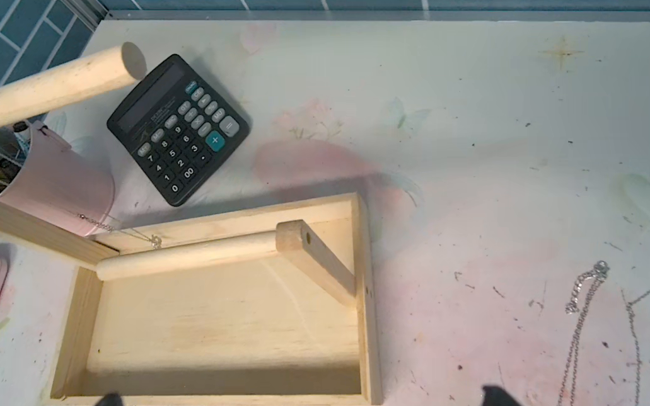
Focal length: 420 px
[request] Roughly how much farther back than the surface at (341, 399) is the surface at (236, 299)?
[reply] about 3.4 in
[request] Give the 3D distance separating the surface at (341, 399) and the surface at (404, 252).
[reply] about 4.8 in
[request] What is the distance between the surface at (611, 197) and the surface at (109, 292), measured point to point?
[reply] about 18.5 in
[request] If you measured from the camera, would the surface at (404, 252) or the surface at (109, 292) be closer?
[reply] the surface at (404, 252)
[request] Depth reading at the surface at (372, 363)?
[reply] about 13.0 in
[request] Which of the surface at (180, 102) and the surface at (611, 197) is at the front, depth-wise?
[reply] the surface at (611, 197)
